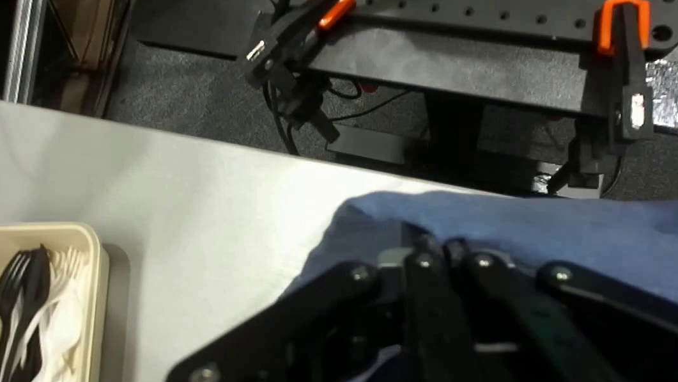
Prompt: Could you estimate how far the spot at pixel <101, 107> is from the camera?
Response: around 1485 mm

Prompt: What's nearer the camera in this picture, the spot at pixel <514, 183> or the spot at pixel <84, 82>?
Response: the spot at pixel <514, 183>

Prompt: Farther one, the spot at pixel <75, 267> or the spot at pixel <549, 310>?
Response: the spot at pixel <75, 267>

Prompt: Is the spot at pixel <321, 13> located more distant from the camera compared to the spot at pixel <63, 122>? (yes/no)
Response: no

